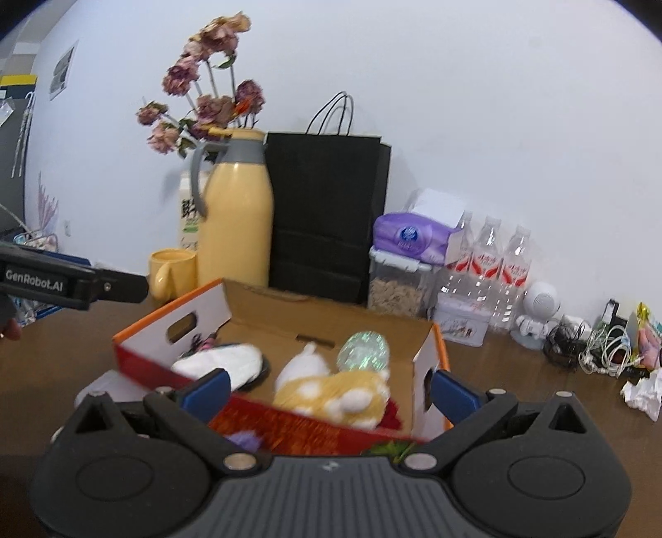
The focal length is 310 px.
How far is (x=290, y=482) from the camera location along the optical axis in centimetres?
4.9

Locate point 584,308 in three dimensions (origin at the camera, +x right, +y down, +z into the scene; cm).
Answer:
(56.4, 2.3, 51.4)

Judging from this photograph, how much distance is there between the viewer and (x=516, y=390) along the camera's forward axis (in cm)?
38.5

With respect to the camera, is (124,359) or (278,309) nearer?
(124,359)

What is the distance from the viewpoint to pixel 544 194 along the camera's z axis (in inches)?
19.26

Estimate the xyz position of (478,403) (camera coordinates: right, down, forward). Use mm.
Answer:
(51, 36, 94)

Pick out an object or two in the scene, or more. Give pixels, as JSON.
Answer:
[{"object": "white cloth", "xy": [223, 362]}, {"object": "clear greenish ball", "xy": [364, 350]}]

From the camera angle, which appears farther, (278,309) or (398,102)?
(398,102)

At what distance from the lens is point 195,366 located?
1.007 ft

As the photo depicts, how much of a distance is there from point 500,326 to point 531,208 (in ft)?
0.84

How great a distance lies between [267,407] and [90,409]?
16.4 centimetres

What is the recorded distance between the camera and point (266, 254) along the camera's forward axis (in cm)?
54.9

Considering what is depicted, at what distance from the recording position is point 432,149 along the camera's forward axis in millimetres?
549

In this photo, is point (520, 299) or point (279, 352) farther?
point (520, 299)

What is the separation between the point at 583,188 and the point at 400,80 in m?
0.45

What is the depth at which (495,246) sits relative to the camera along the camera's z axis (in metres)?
0.54

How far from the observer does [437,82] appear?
1.623 ft

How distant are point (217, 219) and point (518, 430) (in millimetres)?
500
